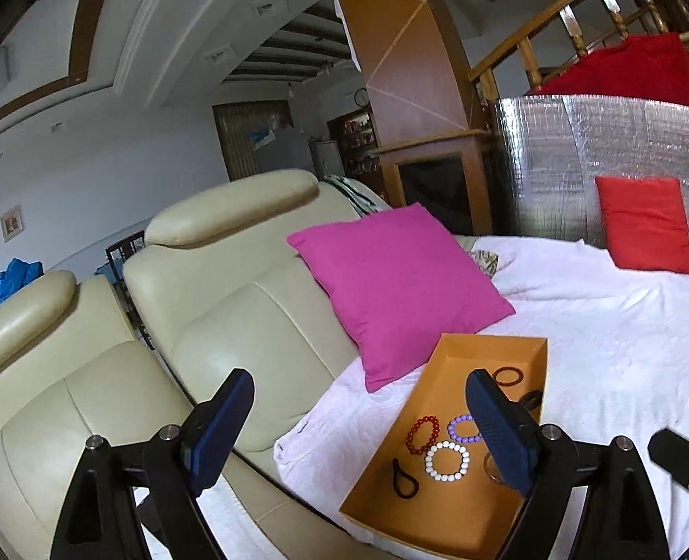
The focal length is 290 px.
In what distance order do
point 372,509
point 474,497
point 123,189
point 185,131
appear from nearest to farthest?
1. point 474,497
2. point 372,509
3. point 123,189
4. point 185,131

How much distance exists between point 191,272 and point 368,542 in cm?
62.0

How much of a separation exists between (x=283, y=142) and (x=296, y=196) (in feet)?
13.064

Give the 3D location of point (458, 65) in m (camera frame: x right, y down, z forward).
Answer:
(0.432, -0.846, 0.852)

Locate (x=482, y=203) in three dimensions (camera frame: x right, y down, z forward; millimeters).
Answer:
(505, -287, 968)

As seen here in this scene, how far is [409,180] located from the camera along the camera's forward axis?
1121mm

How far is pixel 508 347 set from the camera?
1.469 ft

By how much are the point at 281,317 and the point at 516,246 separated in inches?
27.04

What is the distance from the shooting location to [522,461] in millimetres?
61

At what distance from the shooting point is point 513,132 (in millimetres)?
928

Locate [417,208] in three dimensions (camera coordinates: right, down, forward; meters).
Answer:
(0.193, -0.190, 0.746)

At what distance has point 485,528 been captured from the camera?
0.220 metres

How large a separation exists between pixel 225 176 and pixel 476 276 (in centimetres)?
437.2

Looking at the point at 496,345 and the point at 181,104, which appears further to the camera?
the point at 181,104

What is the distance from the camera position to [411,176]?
3.628ft

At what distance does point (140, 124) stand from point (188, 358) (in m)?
4.214

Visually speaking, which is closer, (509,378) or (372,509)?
(372,509)

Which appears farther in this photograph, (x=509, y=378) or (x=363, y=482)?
(x=509, y=378)

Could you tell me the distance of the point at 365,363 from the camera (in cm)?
54.6

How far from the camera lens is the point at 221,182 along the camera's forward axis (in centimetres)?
402.1

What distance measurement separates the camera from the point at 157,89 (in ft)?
8.336

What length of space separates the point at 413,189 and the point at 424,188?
0.172 ft

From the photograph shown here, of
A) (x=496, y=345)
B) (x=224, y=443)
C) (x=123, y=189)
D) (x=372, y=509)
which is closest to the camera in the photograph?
(x=224, y=443)
